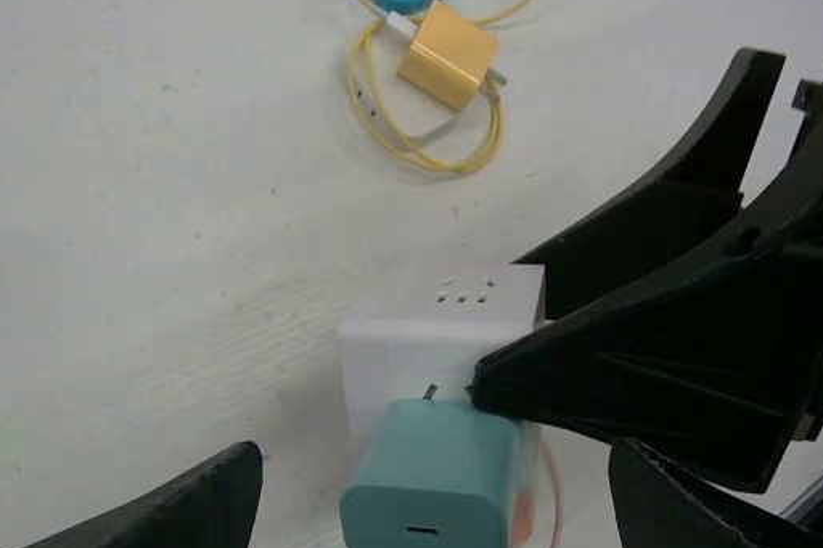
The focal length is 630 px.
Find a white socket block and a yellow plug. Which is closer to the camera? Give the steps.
White socket block: at (420, 331), depth ≈ 17.7 cm
Yellow plug: at (449, 58), depth ≈ 32.8 cm
Depths: 17.7 < 32.8
Answer: white socket block
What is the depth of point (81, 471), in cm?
26.2
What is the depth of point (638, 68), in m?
0.45
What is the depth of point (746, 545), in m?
0.08
